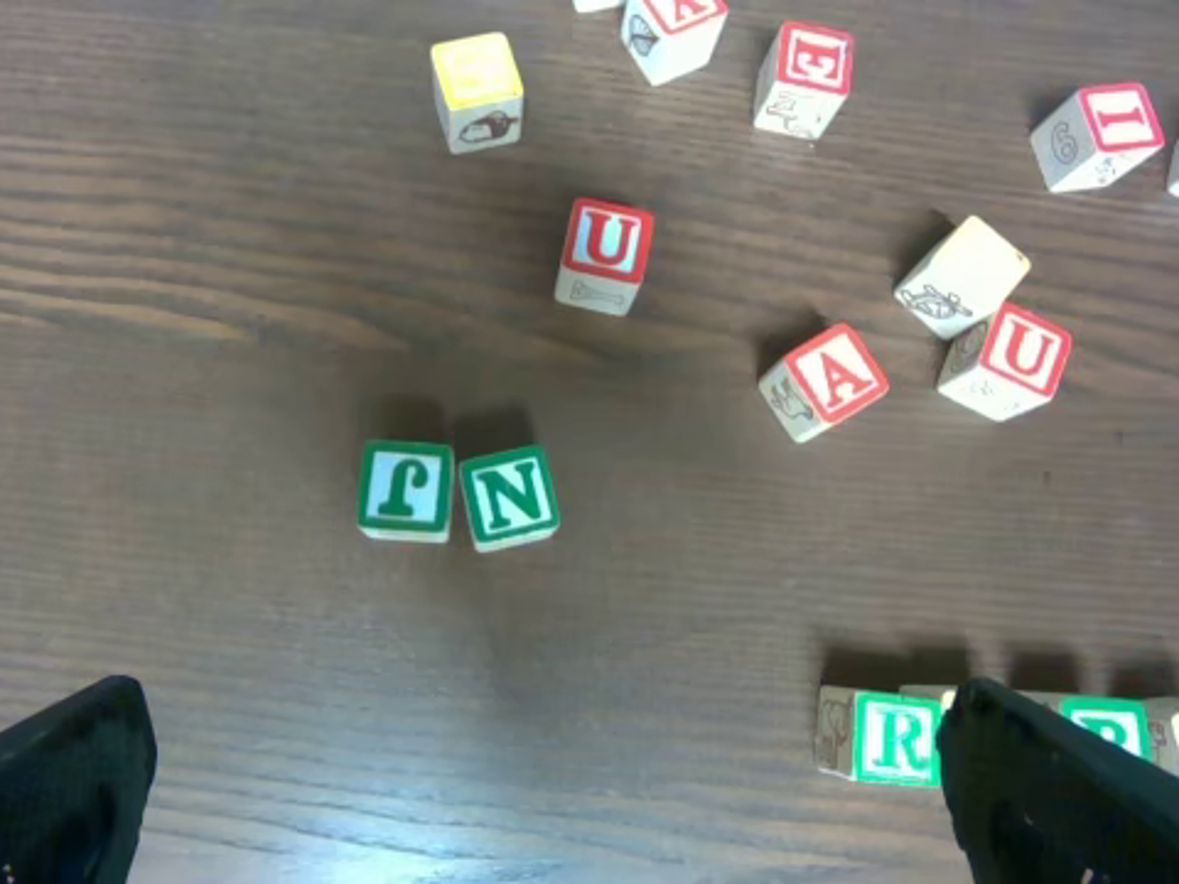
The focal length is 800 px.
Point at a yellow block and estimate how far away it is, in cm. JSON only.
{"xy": [475, 65], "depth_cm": 30.3}
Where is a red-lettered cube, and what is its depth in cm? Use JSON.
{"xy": [824, 381], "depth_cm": 28.5}
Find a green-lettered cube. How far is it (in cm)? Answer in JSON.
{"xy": [404, 482], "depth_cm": 26.7}
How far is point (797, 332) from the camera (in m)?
0.322
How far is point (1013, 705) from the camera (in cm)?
8.2
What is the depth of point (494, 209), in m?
0.324
